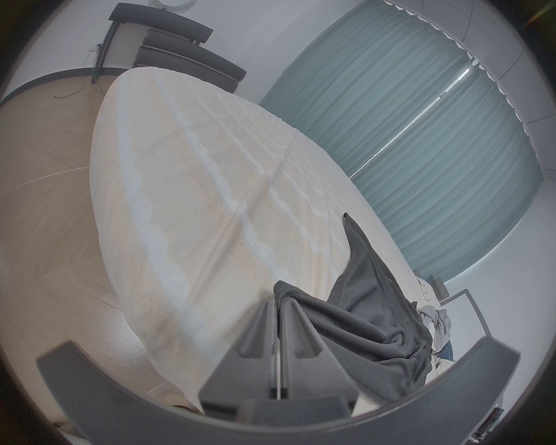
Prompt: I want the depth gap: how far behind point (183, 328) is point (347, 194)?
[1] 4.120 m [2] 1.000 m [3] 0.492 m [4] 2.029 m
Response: [3]

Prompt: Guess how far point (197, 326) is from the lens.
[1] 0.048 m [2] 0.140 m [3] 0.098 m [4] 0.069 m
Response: [4]

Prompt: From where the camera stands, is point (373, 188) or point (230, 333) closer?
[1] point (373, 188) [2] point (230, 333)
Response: [2]

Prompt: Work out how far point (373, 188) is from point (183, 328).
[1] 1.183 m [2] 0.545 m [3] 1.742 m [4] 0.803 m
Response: [3]

